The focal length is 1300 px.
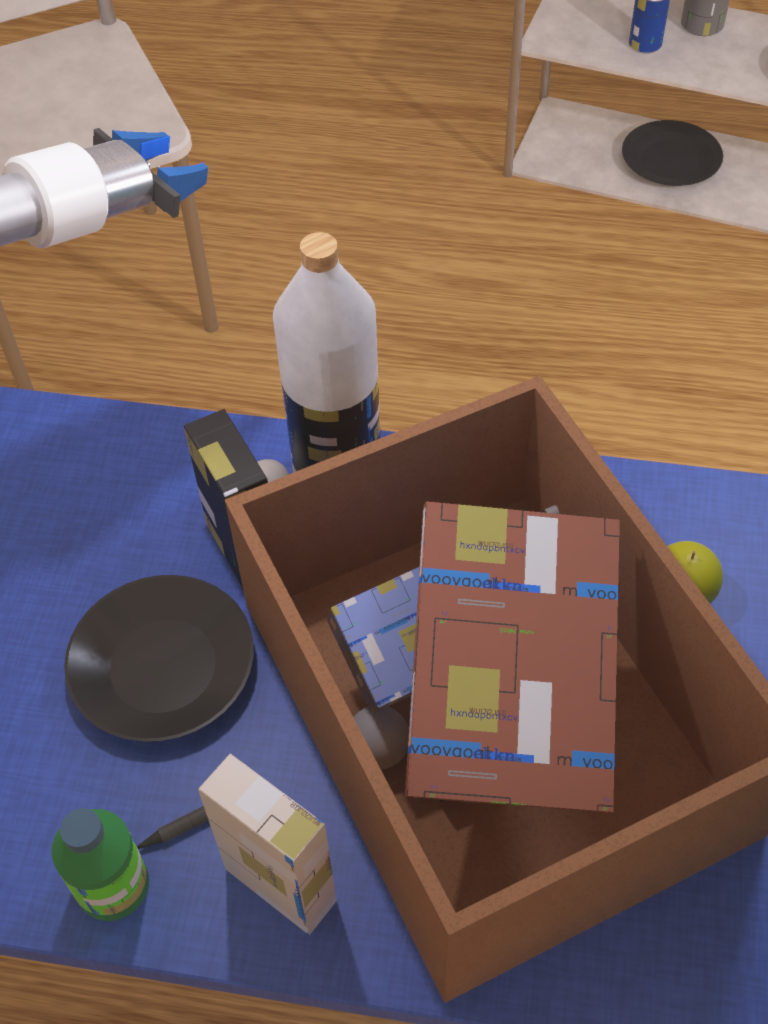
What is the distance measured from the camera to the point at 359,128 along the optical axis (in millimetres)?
2927

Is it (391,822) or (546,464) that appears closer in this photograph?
(391,822)

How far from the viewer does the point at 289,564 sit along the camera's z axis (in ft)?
3.84

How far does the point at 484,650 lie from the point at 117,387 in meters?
1.65

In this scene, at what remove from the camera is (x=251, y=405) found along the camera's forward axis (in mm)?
2464

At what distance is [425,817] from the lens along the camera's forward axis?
1.08m

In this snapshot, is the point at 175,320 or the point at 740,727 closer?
the point at 740,727

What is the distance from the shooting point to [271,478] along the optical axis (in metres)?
1.25

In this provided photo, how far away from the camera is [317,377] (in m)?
1.11

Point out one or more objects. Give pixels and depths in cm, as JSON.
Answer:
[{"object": "bottle", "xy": [326, 357], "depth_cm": 108.7}, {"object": "box", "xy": [270, 843], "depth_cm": 90.6}]

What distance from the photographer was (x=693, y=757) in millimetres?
1111

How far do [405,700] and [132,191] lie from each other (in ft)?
1.61

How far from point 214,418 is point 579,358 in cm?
148.6

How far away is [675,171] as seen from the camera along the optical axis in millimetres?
2801

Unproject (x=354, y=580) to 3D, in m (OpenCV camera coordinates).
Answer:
(-0.028, 0.065, 1.222)

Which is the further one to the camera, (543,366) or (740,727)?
(543,366)

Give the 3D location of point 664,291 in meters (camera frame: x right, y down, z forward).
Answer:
(0.566, -0.445, 2.613)

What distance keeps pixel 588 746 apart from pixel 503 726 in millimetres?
67
